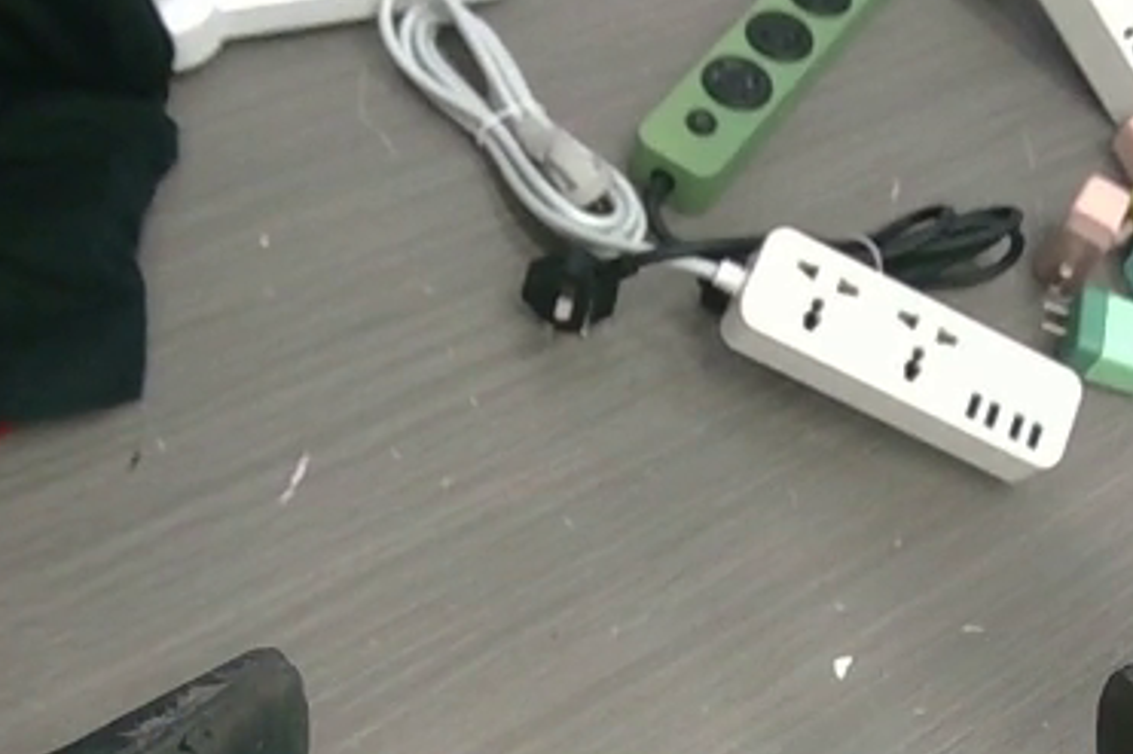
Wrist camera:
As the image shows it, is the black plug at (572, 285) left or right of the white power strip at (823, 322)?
left
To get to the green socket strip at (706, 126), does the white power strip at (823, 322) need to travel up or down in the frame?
up
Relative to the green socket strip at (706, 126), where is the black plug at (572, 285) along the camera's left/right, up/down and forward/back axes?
5.9cm to the left, 8.9cm down, 6.4cm back
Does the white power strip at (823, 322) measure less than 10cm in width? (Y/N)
Y
